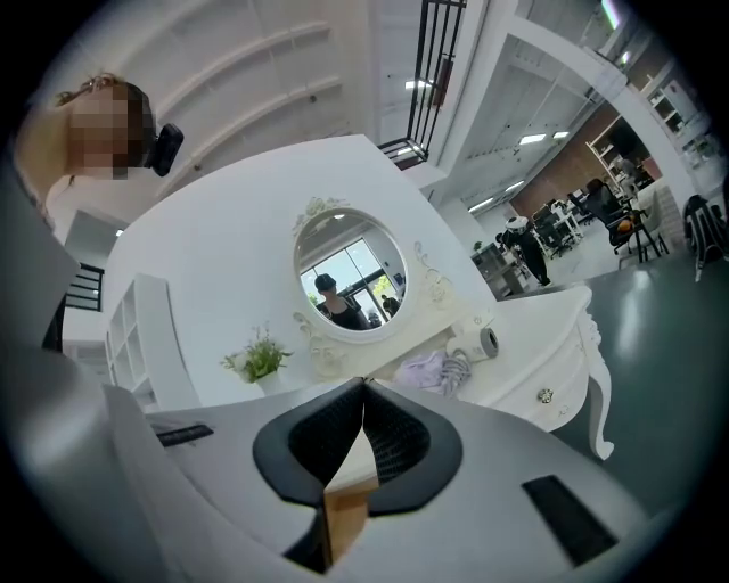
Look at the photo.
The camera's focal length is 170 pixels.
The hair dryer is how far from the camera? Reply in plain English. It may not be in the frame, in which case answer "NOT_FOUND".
13.1 inches, roughly.

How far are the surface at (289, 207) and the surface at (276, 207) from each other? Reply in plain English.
Looks like 3.3 inches.

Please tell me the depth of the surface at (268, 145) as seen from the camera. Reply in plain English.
123.8 inches or so.

